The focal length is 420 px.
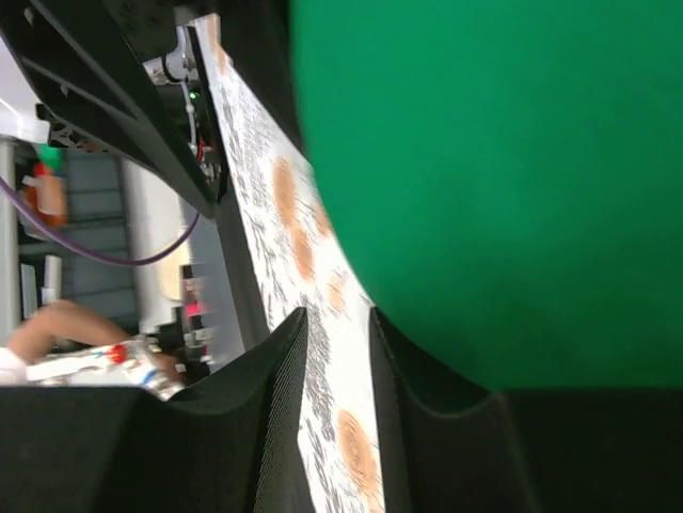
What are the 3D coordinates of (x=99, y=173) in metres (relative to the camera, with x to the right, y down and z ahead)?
(-1.437, -0.519, 2.466)

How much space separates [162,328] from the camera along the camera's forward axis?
1.022m

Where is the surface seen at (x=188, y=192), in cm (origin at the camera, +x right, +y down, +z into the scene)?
(-5.5, -2.5, 15.0)

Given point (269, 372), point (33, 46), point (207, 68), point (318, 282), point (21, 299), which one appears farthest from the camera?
point (21, 299)

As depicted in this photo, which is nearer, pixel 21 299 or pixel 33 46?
pixel 33 46

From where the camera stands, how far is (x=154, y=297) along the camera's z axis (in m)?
2.387

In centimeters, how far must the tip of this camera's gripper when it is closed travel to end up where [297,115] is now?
8.0

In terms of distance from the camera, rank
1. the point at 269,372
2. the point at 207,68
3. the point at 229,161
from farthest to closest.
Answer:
the point at 207,68 > the point at 229,161 > the point at 269,372

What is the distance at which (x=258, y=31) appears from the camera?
0.516ft

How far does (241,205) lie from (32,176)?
262.4cm

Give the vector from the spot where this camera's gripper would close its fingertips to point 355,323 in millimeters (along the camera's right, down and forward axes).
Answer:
(8, 8, 36)

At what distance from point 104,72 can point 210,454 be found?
0.389ft

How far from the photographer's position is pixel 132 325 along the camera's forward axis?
2.318m

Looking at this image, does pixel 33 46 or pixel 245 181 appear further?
pixel 245 181

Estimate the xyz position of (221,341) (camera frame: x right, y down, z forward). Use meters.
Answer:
(-0.173, 0.115, 0.602)

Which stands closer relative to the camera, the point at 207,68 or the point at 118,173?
the point at 207,68

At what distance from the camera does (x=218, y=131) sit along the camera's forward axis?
0.403 m

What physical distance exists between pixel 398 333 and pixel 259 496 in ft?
0.191

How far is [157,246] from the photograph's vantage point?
2426mm

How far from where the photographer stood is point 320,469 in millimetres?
264

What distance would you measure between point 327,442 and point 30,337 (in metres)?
1.052

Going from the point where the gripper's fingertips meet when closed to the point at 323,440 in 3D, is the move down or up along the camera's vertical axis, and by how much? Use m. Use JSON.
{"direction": "down", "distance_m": 0.088}

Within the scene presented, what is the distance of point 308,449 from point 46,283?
8.224ft

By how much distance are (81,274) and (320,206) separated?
257.0 centimetres

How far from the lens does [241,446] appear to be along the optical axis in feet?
0.179

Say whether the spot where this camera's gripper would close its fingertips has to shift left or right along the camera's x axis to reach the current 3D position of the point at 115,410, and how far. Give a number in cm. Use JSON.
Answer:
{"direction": "left", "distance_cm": 1.7}

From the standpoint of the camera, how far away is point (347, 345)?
0.197 m
